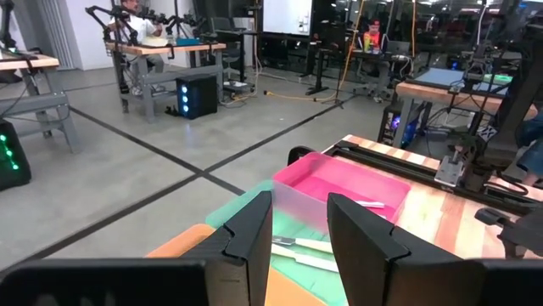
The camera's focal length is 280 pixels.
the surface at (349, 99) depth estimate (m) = 4.32
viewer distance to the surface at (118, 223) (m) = 1.67
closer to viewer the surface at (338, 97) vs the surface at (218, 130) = surface at (218, 130)
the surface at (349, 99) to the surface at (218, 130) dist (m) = 2.30
